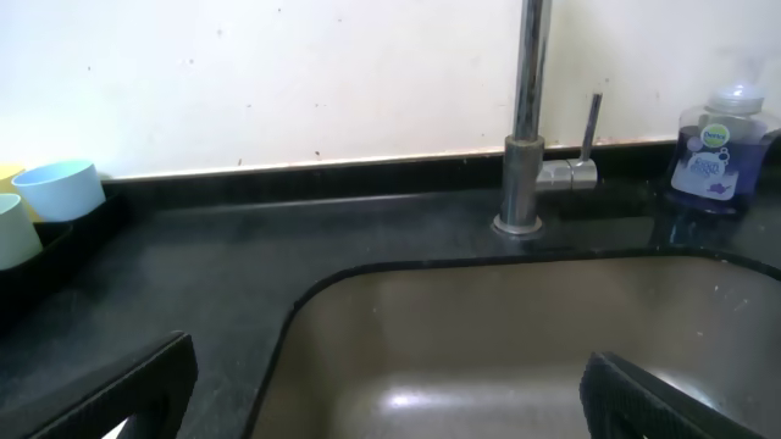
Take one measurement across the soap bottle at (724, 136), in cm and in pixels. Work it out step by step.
True size ≈ 19.0 cm
Endpoints: (694, 208), (761, 53)
Size in pixels = √((761 − 694)² + (208 − 53)²) = 169 px
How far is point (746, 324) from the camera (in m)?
0.365
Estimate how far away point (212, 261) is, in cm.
41.6
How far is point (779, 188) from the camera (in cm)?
45.4
